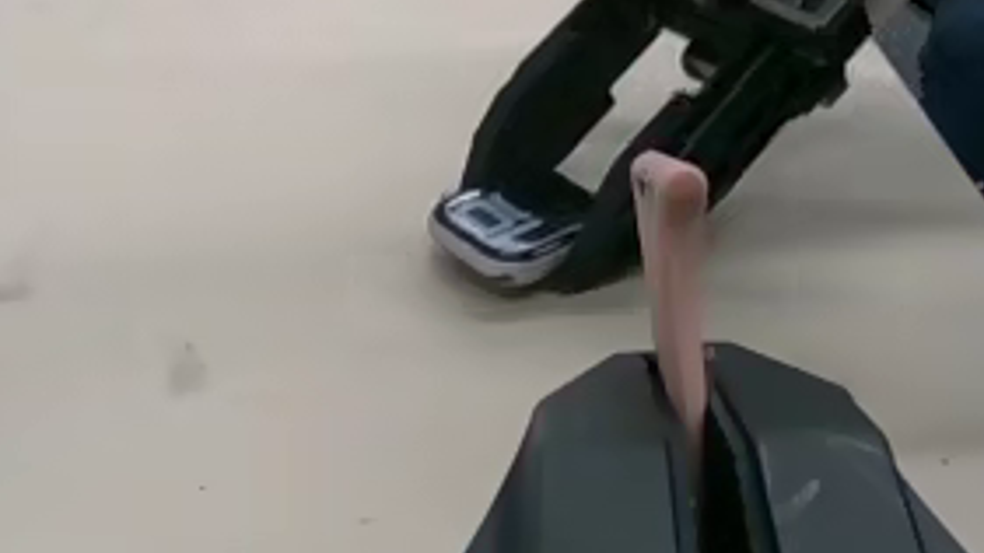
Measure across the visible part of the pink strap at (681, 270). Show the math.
Real size ≈ 1.8 cm
Edges: (667, 159), (703, 434)
Size in the image = sqrt((703 - 667)^2 + (434 - 159)^2) = 277 px
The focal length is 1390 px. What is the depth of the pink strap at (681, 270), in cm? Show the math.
Depth = focal length * real size / size in the image = 1390 * 1.8 / 277 = 9.0 cm
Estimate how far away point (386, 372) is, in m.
0.30
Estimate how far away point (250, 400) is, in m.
0.29
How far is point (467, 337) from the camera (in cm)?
31.4
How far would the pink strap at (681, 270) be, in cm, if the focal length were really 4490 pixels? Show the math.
Depth = focal length * real size / size in the image = 4490 * 1.8 / 277 = 29.2 cm
